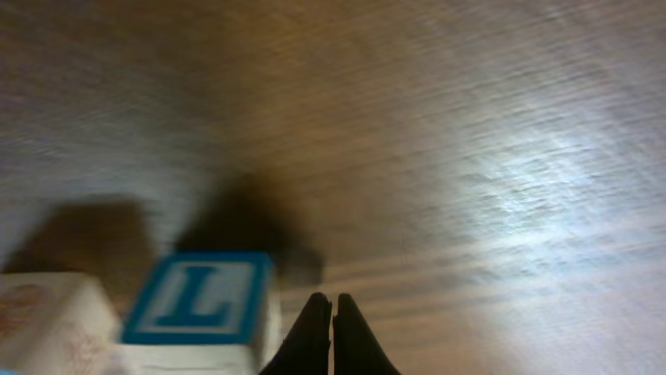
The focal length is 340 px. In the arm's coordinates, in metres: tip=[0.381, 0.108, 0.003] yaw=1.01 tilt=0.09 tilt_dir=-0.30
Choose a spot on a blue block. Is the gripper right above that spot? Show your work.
Blue block: at (200, 303)
Going straight down, the gripper lands at: (328, 285)
Offset right in the image: about -0.030 m
Offset up in the image: about 0.013 m (as if seen from straight overhead; perspective puts the point's pixel below the landing spot)
Image right, in the arm's axes = (cos(yaw), sin(yaw)) = (cos(1.01), sin(1.01)) = (0.532, 0.847)
Image up, in the arm's axes = (-sin(yaw), cos(yaw)) = (-0.847, 0.532)
Move = offset right * image right + offset up * image up = -0.030 * (0.532, 0.847) + 0.013 * (-0.847, 0.532) = (-0.027, -0.018) m
New position = tip + move = (0.381, 0.108) + (-0.027, -0.018) = (0.354, 0.090) m
Distance to move = sqrt((-0.027)^2 + (-0.018)^2) = 0.032 m
Lined up (within 0.02 m)? 0.032 >= 0.02, so no
